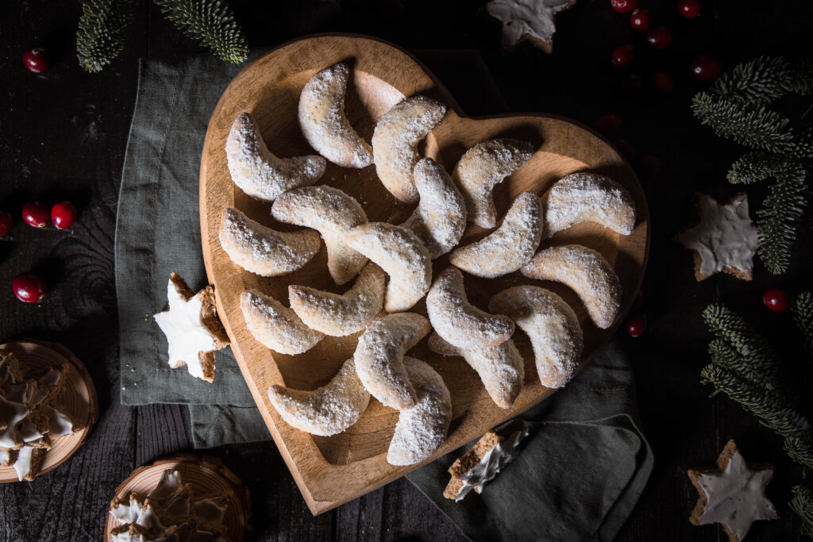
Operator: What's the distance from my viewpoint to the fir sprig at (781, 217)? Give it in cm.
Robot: About 38.1 cm from the camera.
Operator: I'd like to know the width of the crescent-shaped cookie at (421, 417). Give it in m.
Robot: roughly 0.028 m
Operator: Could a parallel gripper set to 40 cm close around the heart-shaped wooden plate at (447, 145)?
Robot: Yes
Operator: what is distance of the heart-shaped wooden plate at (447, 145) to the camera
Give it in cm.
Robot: The camera is 38.0 cm from the heart-shaped wooden plate at (447, 145).
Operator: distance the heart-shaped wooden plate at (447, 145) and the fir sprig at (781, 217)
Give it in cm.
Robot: About 20.2 cm apart.
